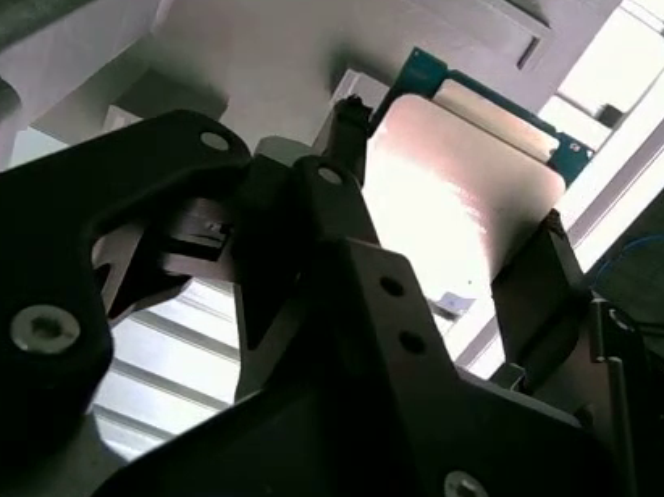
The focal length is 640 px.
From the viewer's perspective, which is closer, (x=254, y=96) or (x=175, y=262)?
(x=175, y=262)

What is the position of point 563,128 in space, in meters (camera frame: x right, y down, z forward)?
(0.094, -0.049, 0.252)

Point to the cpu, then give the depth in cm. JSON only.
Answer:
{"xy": [454, 186], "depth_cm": 14.0}

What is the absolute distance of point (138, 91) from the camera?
23.2cm

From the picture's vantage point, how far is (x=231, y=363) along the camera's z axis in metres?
0.340

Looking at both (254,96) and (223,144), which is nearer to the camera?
(223,144)

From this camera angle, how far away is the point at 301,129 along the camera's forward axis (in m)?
0.256

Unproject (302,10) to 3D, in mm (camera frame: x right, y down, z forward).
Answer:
(-10, -86, 230)

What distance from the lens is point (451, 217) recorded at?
0.469ft

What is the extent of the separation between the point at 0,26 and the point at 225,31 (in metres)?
0.111

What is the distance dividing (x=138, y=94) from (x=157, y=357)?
0.160 metres

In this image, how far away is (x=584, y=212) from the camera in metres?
0.273

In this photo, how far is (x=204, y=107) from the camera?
0.808 feet

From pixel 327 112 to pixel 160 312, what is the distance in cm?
14.1

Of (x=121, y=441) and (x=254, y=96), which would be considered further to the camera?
(x=121, y=441)

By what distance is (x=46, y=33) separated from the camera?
0.473 ft

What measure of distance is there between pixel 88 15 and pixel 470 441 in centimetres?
14.6

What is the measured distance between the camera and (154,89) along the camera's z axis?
0.238m
